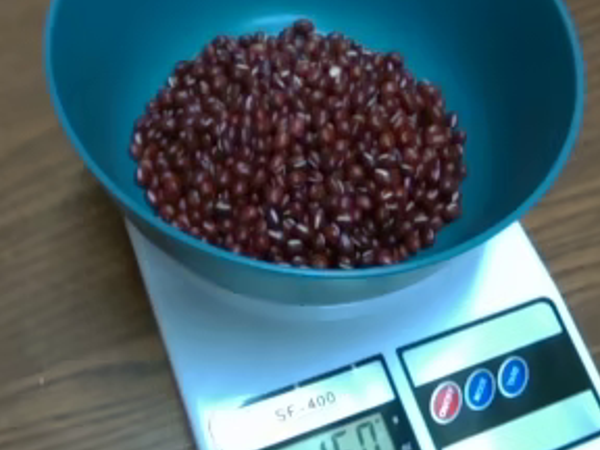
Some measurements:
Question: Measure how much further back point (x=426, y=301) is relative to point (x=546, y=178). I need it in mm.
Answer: 66

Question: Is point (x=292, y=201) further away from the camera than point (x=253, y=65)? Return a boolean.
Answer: False

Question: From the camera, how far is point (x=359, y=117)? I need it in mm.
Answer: 254

